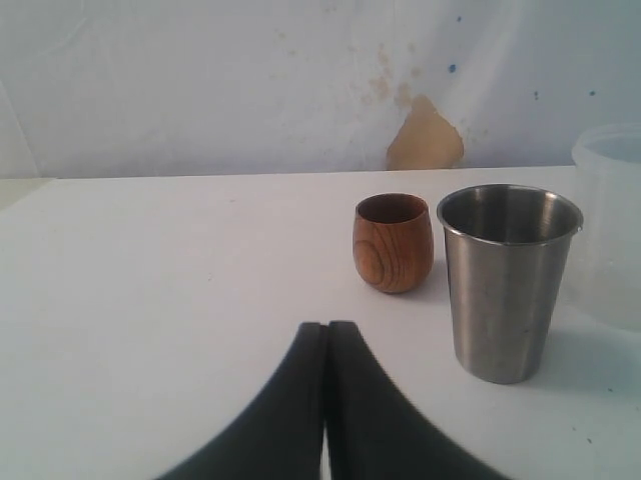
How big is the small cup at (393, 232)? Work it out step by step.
True size: about 9.2 cm
Edge pixels: (393, 193), (393, 292)
Apparent size = 292 - 193 = 99 px
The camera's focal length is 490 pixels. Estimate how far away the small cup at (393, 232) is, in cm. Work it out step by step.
Distance from the camera = focal length * true size / apparent size = 490 * 9.2 / 99 = 45.5 cm
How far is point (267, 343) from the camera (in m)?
0.409
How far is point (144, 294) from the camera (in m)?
0.489
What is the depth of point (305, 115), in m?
0.729
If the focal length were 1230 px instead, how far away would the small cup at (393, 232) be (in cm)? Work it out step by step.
Distance from the camera = focal length * true size / apparent size = 1230 * 9.2 / 99 = 114.3 cm
